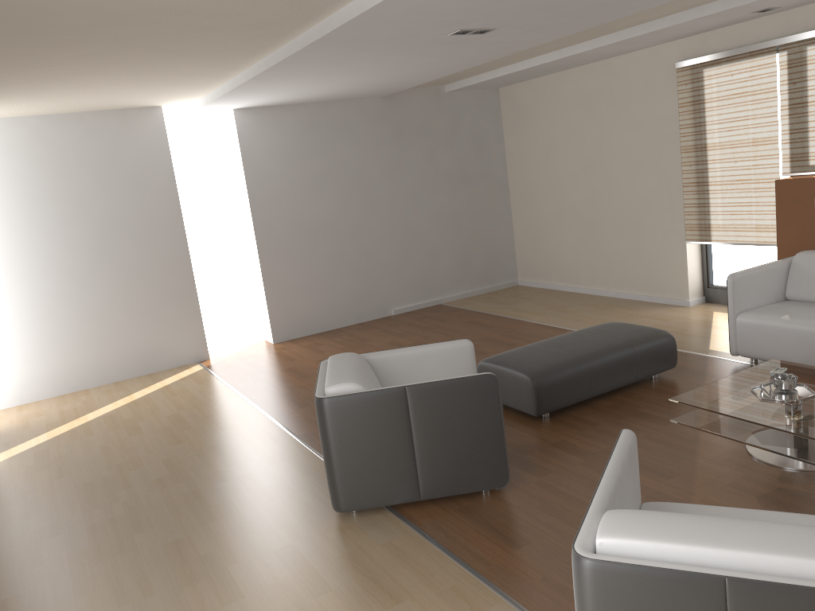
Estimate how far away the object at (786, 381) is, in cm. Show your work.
Endpoints: (772, 378), (797, 378)
Actual size ≈ 13.4 cm
Size in the image = 797 - 772 = 25 px
Focal length ≈ 710 px
Depth = focal length * actual size / size in the image = 710 * 13.4 / 25 = 380.6 cm
